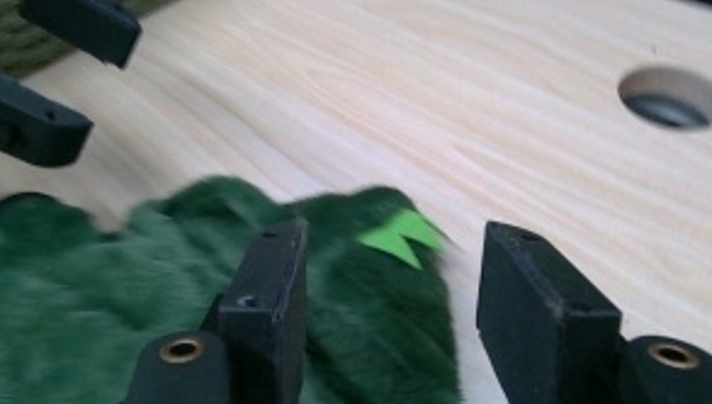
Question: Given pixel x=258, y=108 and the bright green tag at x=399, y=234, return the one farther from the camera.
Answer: pixel x=258, y=108

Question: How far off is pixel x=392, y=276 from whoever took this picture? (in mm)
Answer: 166mm

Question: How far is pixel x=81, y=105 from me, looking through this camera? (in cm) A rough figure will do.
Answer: 30cm

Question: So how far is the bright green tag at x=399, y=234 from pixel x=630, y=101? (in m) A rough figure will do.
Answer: 0.17m

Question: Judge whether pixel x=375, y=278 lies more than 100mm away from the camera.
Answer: yes

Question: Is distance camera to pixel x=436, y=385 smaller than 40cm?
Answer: yes

